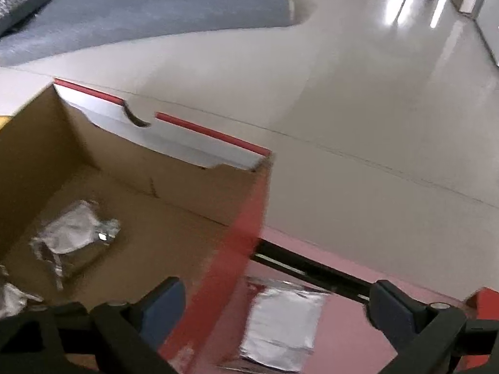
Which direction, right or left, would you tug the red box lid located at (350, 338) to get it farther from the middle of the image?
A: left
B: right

B

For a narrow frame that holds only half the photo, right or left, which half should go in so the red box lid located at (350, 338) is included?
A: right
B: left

A

